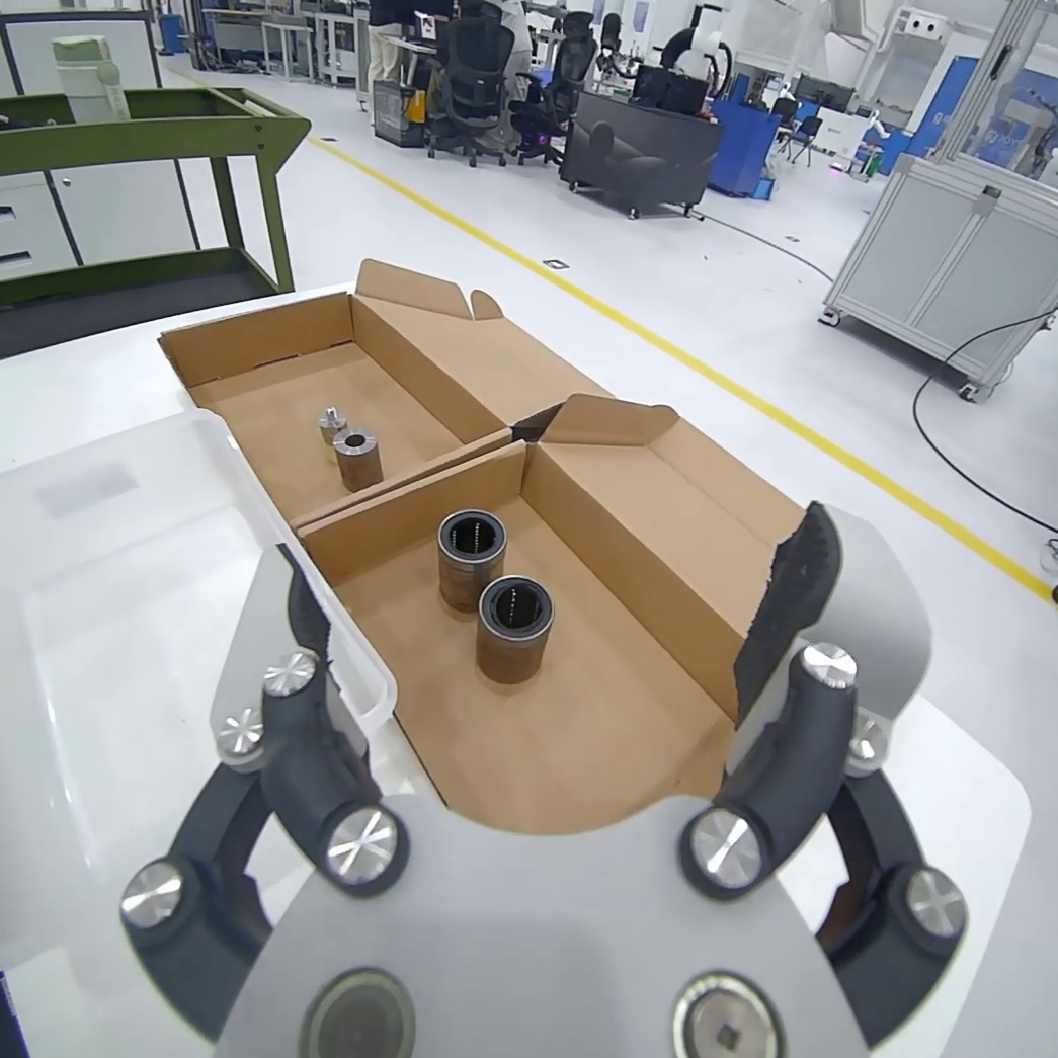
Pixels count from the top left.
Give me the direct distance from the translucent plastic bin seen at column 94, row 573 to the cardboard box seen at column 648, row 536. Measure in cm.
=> About 45.1 cm.
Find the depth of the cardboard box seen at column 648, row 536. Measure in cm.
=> About 40.8 cm.
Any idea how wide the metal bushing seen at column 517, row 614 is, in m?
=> About 0.048 m.
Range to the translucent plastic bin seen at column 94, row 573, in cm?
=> About 37.4 cm.
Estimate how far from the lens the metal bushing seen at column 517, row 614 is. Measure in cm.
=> About 35.7 cm.
